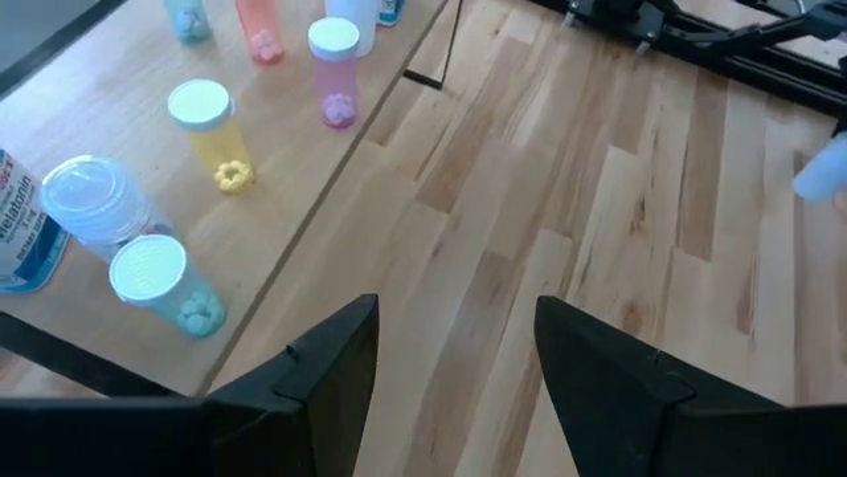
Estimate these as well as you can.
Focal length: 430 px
sensor-to-yellow bottle at pixel (201, 107) distance (cm): 19
the yellow bottle at pixel (201, 107) longest visible dimension (cm): 6
spatial distance the yellow bottle at pixel (201, 107) to the pink bottle at pixel (334, 32) (cm): 8
the pink bottle at pixel (334, 32) z-depth (cm): 22
